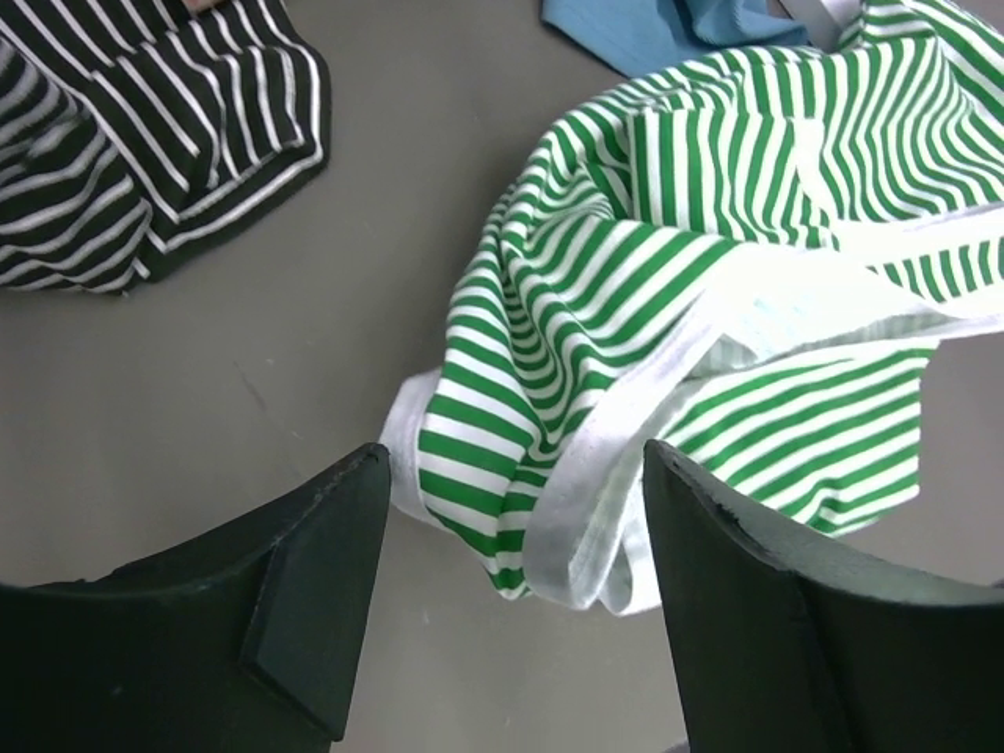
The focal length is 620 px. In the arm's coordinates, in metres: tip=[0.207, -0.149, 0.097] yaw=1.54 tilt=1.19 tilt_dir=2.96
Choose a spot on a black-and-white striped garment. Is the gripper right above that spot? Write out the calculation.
Black-and-white striped garment: pixel (159, 124)
Spot straight below the gripper: (506, 459)
Offset right in the image ≈ -0.103 m
Offset up in the image ≈ 0.112 m
Image right, in the arm's axes = (cos(yaw), sin(yaw)) = (cos(1.54), sin(1.54)) = (0.031, 1.000)
Image up, in the arm's axes = (-sin(yaw), cos(yaw)) = (-1.000, 0.031)
Move = offset right × image right + offset up × image up = -0.103 × (0.031, 1.000) + 0.112 × (-1.000, 0.031) = (-0.115, -0.100) m
Target = tip + move = (0.207, -0.149) + (-0.115, -0.100) = (0.092, -0.249) m
Distance to move = √((-0.115)² + (-0.100)²) = 0.152 m
Lined up (within 0.02 m)? 0.152 ≥ 0.02, so no
